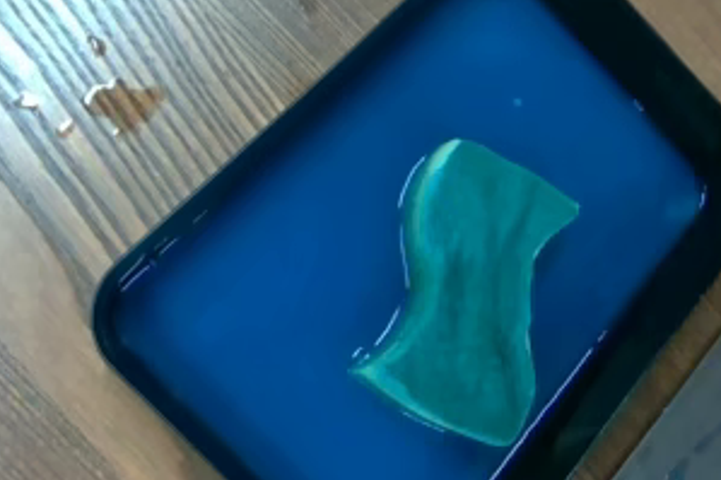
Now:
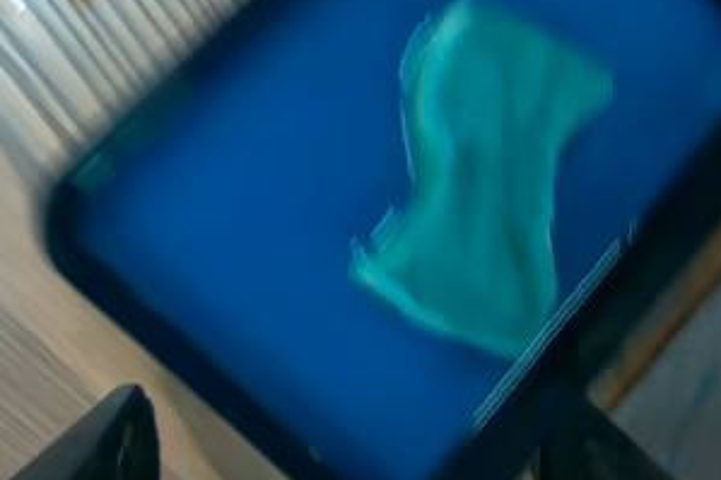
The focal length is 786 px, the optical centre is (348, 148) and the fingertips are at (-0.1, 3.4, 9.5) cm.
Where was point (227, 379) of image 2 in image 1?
[244, 467]
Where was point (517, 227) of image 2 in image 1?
[500, 331]
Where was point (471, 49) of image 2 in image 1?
[458, 173]
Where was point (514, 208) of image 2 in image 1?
[498, 313]
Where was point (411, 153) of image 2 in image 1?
[407, 264]
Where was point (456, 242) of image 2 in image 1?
[448, 343]
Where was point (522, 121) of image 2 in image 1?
[502, 236]
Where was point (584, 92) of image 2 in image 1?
[556, 210]
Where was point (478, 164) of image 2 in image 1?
[465, 273]
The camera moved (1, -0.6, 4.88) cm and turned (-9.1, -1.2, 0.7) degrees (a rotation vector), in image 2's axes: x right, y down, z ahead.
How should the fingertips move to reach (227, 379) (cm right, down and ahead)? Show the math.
Match in image 1: (244, 467)
Lens distortion: small
Without the rotation = (244, 467) rotated by (9.1, 1.2, -0.7) degrees = (268, 330)
Parallax in y = 330 - 379 = -49 px
Pixels from centre = 330 - 148 = 182 px
Depth = (focal length · move down - pixels from centre · move ahead) / parallax = (786 · (-0.6) - 182 · 4.88) / (-49) = (-471.6 - 888.16) / (-49) = -1359.76 / (-49) = 27.8 cm
Right of the camera = (x - centre x) · depth / focal length = (227 - 348) · 27.8 / 786 = -4.3 cm
Down from the camera = (y - centre y) · depth / focal length = (379 - 148) · 27.8 / 786 = 8.2 cm
From the fingertips = (right, down, depth) - fingertips = (-4.3, 8.2, 27.8) - (-0.1, 3.4, 9.5) = (-4.2, 4.8, 18.3) cm
Would the fingertips close on that exact spot? no
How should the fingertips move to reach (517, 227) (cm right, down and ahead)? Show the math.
Match in image 1: (500, 331)
Lens distortion: small
Without the rotation = (500, 331) rotated by (9.1, 1.2, -0.7) degrees = (515, 202)
Parallax in y = 202 - 227 = -25 px
Pixels from centre = 202 - 148 = 54 px
Depth = (focal length · move down - pixels from centre · move ahead) / parallax = (786 · (-0.6) - 54 · 4.88) / (-25) = (-471.6 - 263.52) / (-25) = -735.12 / (-25) = 29.4 cm
Right of the camera = (x - centre x) · depth / focal length = (517 - 348) · 29.4 / 786 = 6.3 cm
Down from the camera = (y - centre y) · depth / focal length = (227 - 148) · 29.4 / 786 = 3.0 cm
From the fingertips = (right, down, depth) - fingertips = (6.3, 3.0, 29.4) - (-0.1, 3.4, 9.5) = (6.4, -0.4, 19.9) cm
Would the fingertips close on that exact spot? no
